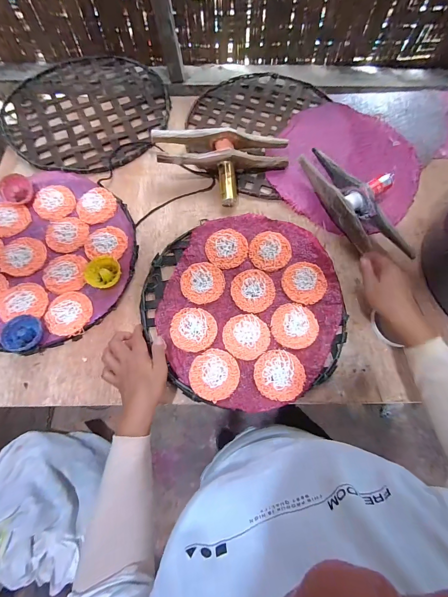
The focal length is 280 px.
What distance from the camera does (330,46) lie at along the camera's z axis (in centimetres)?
76.1

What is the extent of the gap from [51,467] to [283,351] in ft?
3.08

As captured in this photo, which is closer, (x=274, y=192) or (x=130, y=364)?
(x=130, y=364)

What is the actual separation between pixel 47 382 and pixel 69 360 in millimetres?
46

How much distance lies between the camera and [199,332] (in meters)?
0.48

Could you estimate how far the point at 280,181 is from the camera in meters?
0.61

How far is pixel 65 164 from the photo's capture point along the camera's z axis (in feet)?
2.06

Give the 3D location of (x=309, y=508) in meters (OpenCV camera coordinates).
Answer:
(0.078, 0.192, 0.258)

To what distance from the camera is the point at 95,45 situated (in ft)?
2.53

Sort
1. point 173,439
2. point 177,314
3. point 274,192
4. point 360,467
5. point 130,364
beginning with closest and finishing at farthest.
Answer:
1. point 360,467
2. point 130,364
3. point 177,314
4. point 274,192
5. point 173,439

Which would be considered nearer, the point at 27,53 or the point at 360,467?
the point at 360,467

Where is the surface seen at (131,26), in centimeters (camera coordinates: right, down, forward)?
(-24.1, -71.1, 74.0)

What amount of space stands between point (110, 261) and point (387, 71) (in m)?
0.91

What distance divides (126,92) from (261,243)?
568 millimetres

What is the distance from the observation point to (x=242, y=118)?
2.262ft

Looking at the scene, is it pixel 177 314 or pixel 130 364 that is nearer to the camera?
pixel 130 364

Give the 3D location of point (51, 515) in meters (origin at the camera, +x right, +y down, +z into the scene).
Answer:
(-0.542, 0.682, 0.891)

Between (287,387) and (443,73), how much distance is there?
100.6 centimetres

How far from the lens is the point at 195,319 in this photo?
0.49 metres

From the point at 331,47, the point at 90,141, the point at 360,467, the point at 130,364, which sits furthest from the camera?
the point at 331,47

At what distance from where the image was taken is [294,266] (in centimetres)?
53.1

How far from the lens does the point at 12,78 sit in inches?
29.30

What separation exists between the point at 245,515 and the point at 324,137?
2.376 ft
